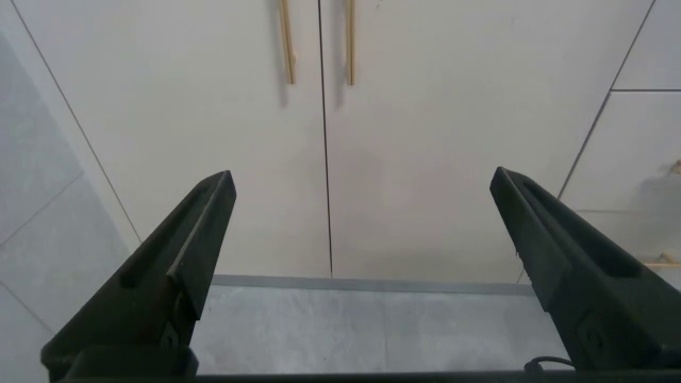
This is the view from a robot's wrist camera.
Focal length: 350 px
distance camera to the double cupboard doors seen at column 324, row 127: 542 millimetres
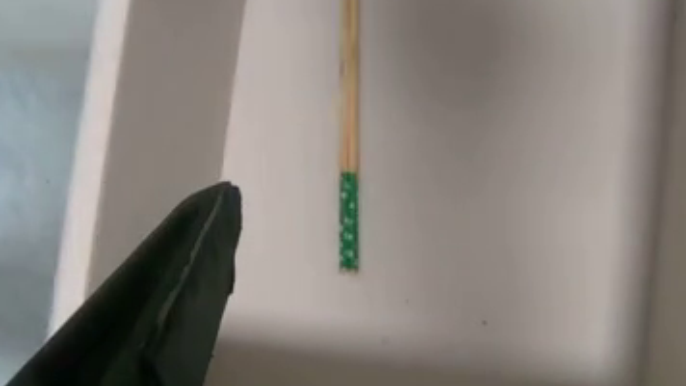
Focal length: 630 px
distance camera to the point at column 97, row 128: 385 millimetres
